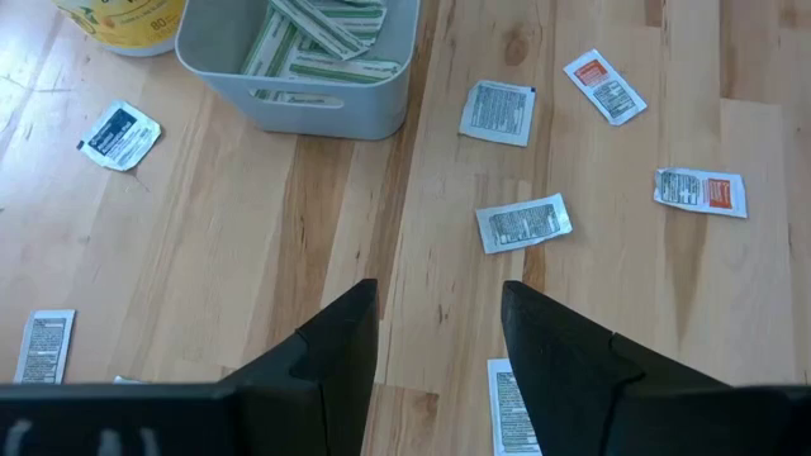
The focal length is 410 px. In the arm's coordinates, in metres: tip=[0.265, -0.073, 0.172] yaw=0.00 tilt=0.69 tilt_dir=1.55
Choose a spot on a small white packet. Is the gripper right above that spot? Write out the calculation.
Small white packet: pixel (601, 82)
Spot straight below the gripper: (422, 345)
Error right in the image ≈ 0.138 m
Error up in the image ≈ 0.190 m
Image right, in the arm's axes = (cos(yaw), sin(yaw)) = (cos(0.00), sin(0.00)) = (1.000, 0.000)
Image up, in the arm's axes = (-sin(yaw), cos(yaw)) = (0.000, 1.000)
Move = error right * image right + error up * image up = 0.138 * (1.000, 0.000) + 0.190 * (0.000, 1.000) = (0.138, 0.190) m
Target = tip + move = (0.265, -0.073) + (0.138, 0.190) = (0.403, 0.117) m
Distance to move = sqrt(0.138^2 + 0.190^2) = 0.235 m
Lined up (within 0.02 m)? 0.235 >= 0.02, so no
